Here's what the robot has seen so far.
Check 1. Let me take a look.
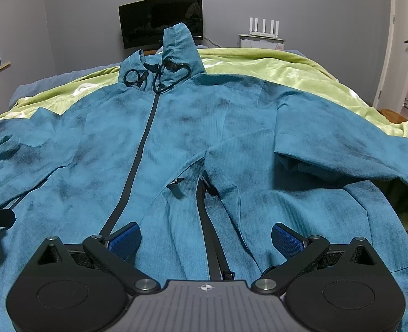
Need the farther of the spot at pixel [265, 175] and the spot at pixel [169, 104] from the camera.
The spot at pixel [169, 104].

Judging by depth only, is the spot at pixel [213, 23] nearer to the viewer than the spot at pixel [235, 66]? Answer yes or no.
No.

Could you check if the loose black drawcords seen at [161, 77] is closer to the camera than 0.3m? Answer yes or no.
No.

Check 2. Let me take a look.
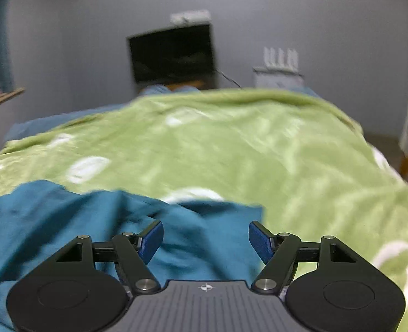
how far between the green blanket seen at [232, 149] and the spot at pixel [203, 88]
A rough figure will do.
1.43m.

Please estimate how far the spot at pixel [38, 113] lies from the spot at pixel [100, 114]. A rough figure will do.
1.68m.

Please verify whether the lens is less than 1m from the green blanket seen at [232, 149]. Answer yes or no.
Yes.

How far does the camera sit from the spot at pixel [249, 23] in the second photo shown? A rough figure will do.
1.38m.

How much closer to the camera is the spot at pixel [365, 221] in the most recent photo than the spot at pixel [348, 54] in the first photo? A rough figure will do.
1.34m.

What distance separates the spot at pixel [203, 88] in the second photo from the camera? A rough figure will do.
1.70m.

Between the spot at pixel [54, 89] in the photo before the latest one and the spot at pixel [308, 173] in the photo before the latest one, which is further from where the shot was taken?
The spot at pixel [54, 89] in the photo before the latest one.

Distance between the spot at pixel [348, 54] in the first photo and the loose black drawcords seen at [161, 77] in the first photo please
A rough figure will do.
2.21m.

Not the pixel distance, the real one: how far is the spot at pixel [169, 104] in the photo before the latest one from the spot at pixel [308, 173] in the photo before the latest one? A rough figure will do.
0.38m.

